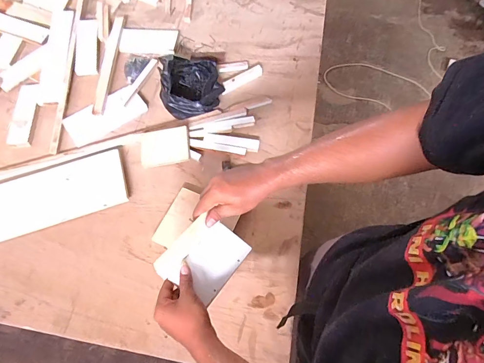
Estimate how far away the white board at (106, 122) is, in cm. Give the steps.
Edge pixels: (69, 136), (142, 98)
True size: about 23.1 cm
Size in the image = sqrt((142 - 69)^2 + (136 - 98)^2) = 82 px
Focal length: about 330 px
Distance from the camera = focal length * true size / size in the image = 330 * 23.1 / 82 = 93.0 cm
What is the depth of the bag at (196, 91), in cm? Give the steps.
Edge pixels: (160, 89), (225, 89)
True size: about 18.2 cm
Size in the image = 225 - 160 = 65 px
Distance from the camera = focal length * true size / size in the image = 330 * 18.2 / 65 = 92.4 cm
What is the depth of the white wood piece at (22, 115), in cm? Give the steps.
Edge pixels: (28, 84), (17, 146)
True size: about 18.3 cm
Size in the image = sqrt((28 - 17)^2 + (146 - 84)^2) = 63 px
Distance from the camera = focal length * true size / size in the image = 330 * 18.3 / 63 = 95.9 cm
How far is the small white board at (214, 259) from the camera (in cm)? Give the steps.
Edge pixels: (241, 238), (197, 296)
True size: about 13.4 cm
Size in the image = sqrt((241 - 197)^2 + (296 - 238)^2) = 73 px
Distance from the camera = focal length * true size / size in the image = 330 * 13.4 / 73 = 60.6 cm
